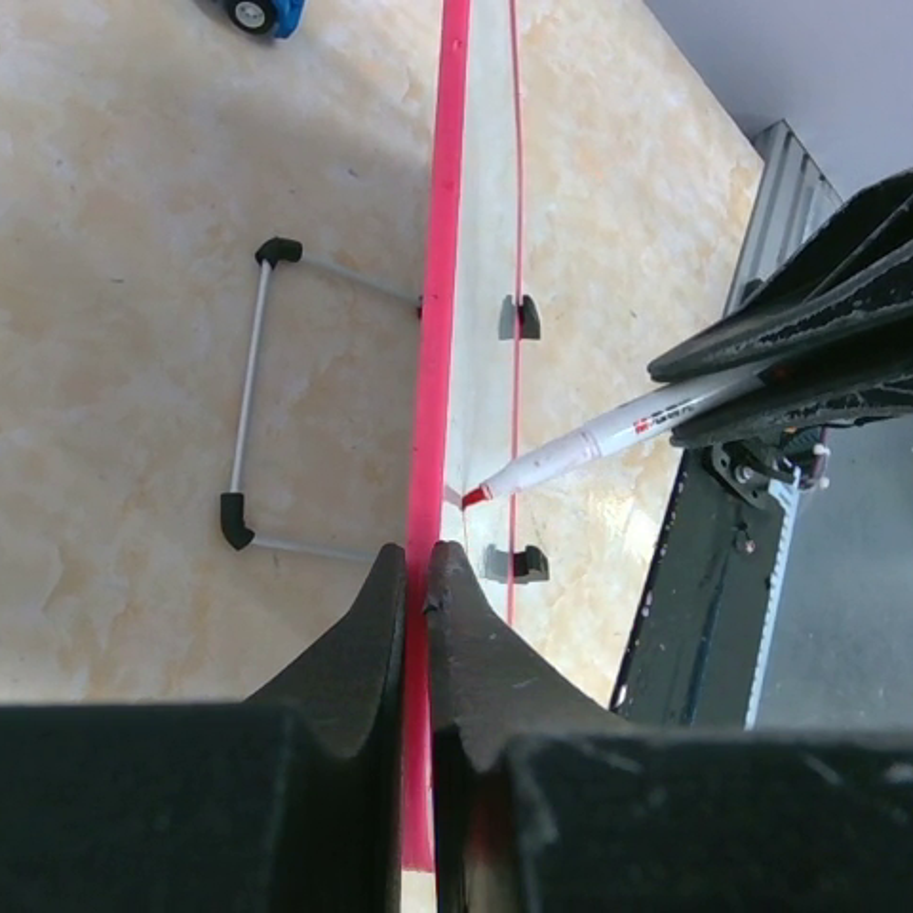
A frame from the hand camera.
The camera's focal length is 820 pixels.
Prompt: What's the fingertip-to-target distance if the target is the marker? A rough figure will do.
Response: 7 centimetres.

